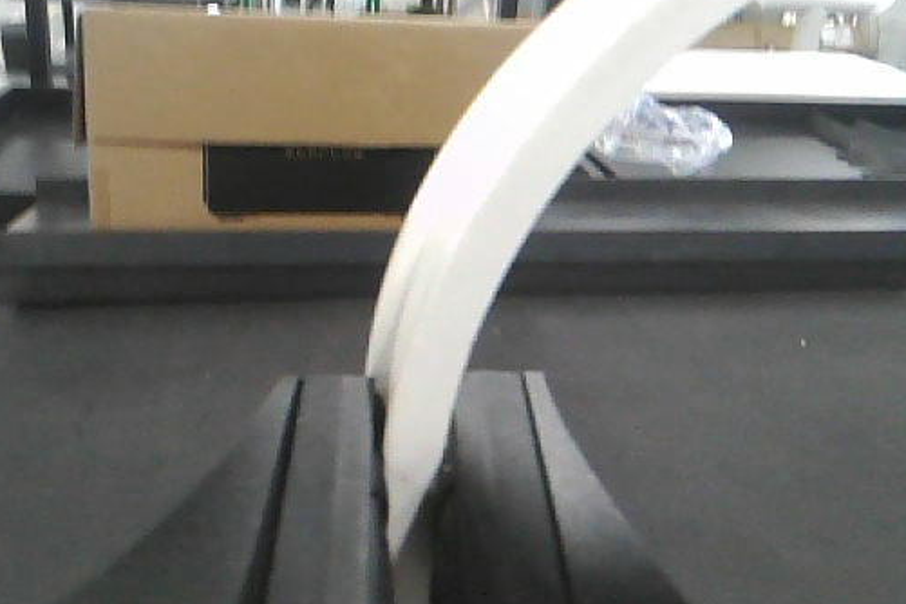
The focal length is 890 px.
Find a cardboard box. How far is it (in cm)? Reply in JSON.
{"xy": [302, 102], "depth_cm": 89.0}
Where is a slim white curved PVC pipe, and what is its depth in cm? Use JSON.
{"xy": [588, 56], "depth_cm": 8.9}
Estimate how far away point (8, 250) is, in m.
0.854
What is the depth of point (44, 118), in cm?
169.6
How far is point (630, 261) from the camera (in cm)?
97.8
